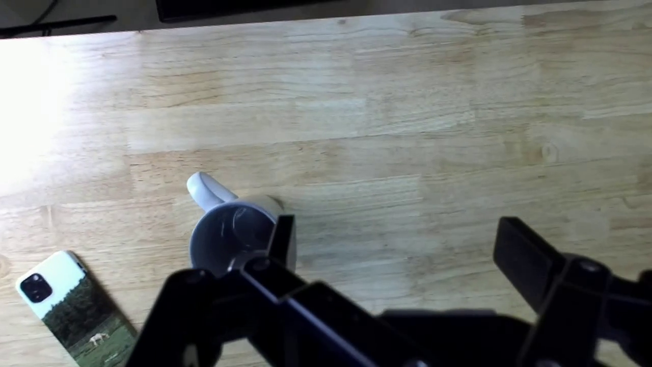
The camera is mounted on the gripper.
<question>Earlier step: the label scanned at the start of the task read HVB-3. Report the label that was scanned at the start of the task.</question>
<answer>The scanned label was HVB-3.</answer>
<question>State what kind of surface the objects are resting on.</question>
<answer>a light wooden tabletop</answer>
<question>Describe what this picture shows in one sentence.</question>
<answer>A white-handled mug with a dark inside and a phone with a landscape picture on its back are on a light wooden surface, with black gripper parts in the foreground.</answer>
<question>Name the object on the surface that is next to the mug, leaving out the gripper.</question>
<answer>a phone in a picture case</answer>
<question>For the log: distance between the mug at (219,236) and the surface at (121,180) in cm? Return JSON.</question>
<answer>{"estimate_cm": 15.0}</answer>
